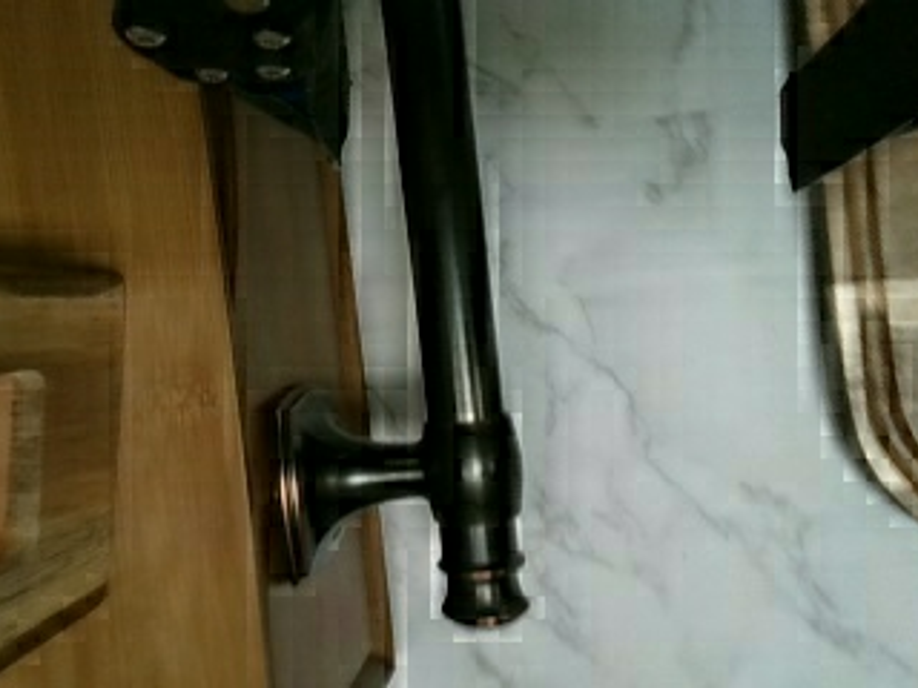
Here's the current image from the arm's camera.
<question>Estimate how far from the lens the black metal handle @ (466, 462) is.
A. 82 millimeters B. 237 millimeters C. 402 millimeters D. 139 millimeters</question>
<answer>B</answer>
